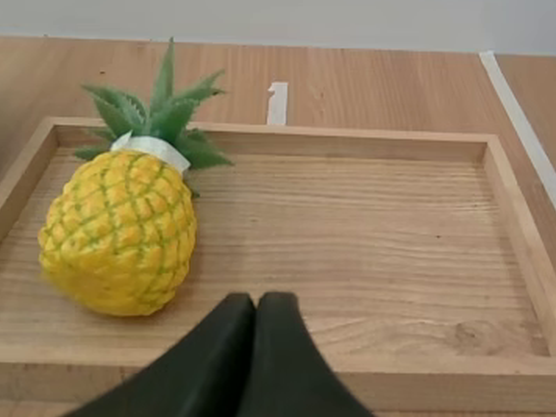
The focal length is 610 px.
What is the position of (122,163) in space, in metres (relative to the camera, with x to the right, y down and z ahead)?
(-0.063, -0.019, 0.252)

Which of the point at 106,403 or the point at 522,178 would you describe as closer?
the point at 106,403

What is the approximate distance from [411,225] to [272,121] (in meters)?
0.130

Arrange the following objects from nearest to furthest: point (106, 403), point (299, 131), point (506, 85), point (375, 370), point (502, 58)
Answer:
1. point (106, 403)
2. point (375, 370)
3. point (299, 131)
4. point (506, 85)
5. point (502, 58)

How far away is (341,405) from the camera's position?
0.075 metres

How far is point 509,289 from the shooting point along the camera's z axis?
0.276 meters

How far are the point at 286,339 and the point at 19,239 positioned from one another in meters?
0.239

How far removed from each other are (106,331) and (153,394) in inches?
7.67

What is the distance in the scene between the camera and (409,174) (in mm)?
337

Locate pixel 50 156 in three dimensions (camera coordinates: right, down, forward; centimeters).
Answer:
(-12.6, -3.0, 34.7)

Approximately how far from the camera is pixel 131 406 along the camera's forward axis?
0.237 ft

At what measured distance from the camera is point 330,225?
0.306 m

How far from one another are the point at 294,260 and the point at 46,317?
0.109 metres

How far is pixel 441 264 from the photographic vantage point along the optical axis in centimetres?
28.7

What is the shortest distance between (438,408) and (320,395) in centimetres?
17.8

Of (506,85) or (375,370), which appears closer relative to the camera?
(375,370)

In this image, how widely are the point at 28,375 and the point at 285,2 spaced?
321 mm

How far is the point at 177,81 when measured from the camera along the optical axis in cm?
43.1

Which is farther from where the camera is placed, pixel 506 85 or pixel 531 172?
pixel 506 85

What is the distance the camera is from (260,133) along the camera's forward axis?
13.47 inches

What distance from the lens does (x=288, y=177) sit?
1.099 ft

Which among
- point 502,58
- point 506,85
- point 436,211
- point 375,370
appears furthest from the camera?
point 502,58

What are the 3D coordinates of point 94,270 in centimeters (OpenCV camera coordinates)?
(-6.6, 2.2, 23.0)
